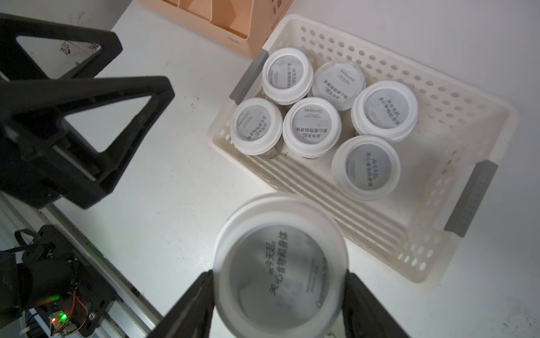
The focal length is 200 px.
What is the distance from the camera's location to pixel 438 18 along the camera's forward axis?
0.326m

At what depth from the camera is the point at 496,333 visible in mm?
233

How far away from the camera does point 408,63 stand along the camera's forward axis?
236 millimetres

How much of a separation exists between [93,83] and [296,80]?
21.8cm

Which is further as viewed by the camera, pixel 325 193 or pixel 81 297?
pixel 81 297

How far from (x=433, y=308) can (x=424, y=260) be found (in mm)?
100

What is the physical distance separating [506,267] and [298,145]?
0.298 metres

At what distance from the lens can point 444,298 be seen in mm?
249

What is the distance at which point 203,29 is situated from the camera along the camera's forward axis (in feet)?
1.237

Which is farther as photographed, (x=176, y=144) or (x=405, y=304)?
(x=176, y=144)

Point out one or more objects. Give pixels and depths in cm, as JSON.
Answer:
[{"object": "yogurt cup", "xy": [281, 257], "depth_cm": 9.9}, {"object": "basket", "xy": [450, 93], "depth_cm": 23.1}]

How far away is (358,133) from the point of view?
0.254m

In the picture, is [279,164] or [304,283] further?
[279,164]

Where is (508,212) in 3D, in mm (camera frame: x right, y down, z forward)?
(312, 53, 254)

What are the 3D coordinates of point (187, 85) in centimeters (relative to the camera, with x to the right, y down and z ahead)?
(-15.8, -14.9, 39.0)

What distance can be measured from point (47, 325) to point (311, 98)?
0.518 meters

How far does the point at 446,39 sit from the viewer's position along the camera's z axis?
31.6cm

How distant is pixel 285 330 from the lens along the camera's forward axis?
97 millimetres
